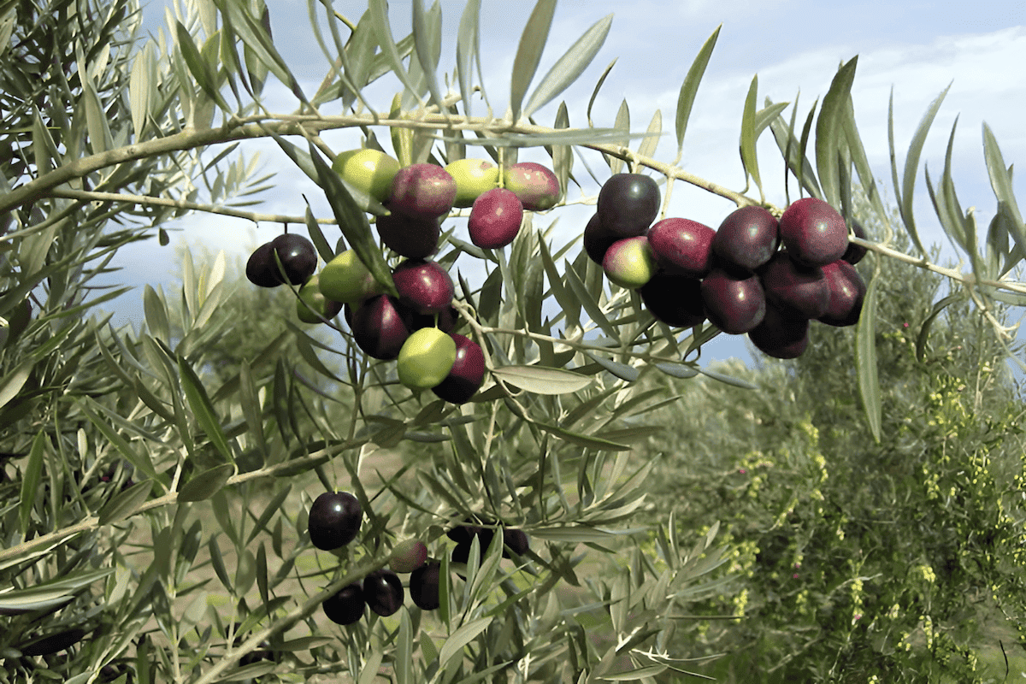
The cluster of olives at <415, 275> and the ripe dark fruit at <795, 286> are 11.8cm apart.
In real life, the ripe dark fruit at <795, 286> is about 2.3cm long.
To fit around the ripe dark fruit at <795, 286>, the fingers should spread 1.6cm.
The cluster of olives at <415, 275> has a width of 8.6cm.
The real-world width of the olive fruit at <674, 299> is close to 1.6cm.
